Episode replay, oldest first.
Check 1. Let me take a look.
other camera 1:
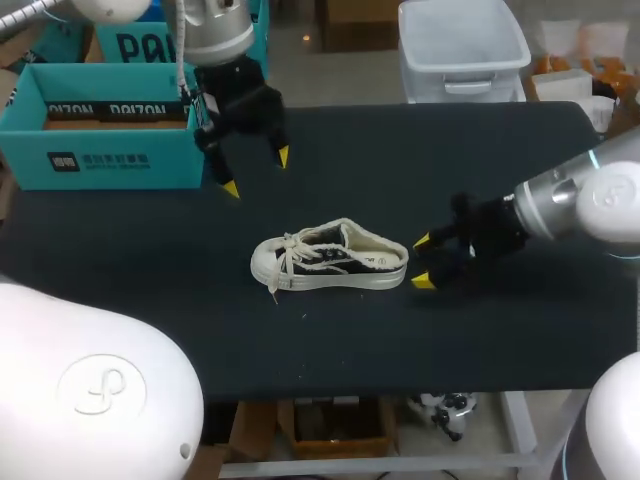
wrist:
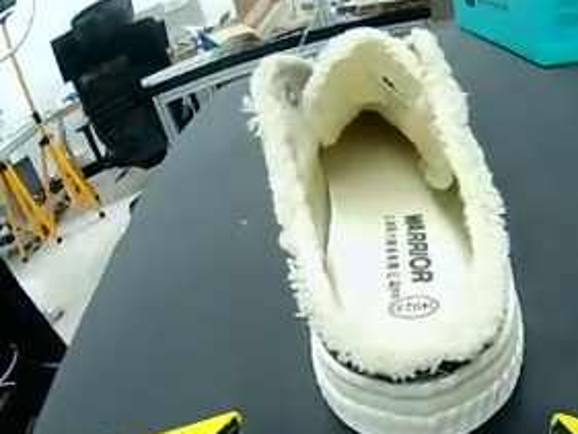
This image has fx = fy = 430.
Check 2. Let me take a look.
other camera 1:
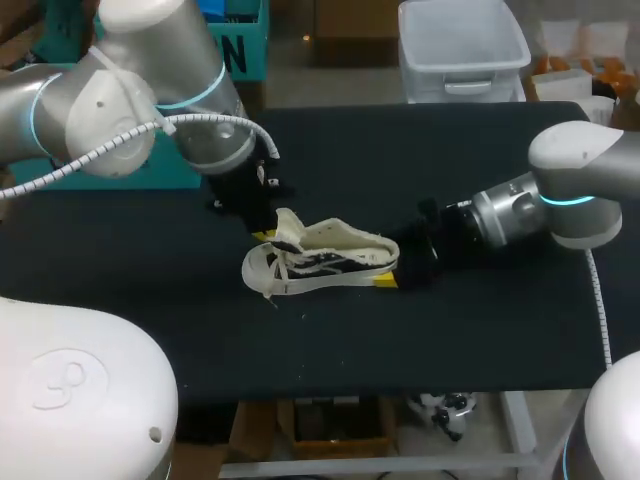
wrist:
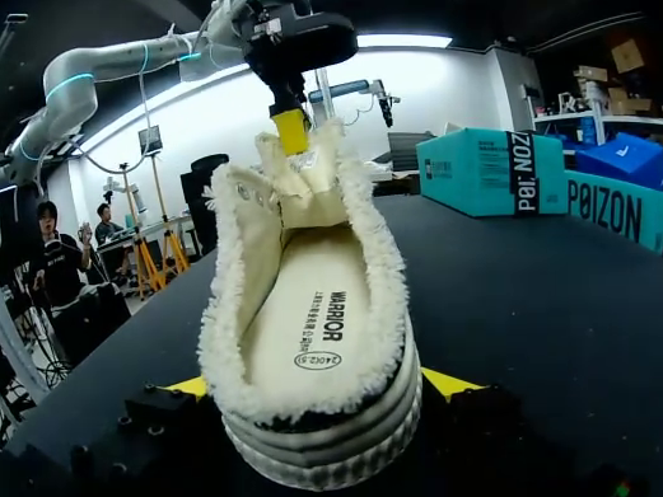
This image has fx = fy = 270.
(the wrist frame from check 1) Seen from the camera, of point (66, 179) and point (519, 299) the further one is point (66, 179).
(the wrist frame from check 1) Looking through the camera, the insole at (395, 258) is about 5.6 inches away.
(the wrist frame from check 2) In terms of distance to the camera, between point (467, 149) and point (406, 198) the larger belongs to point (406, 198).
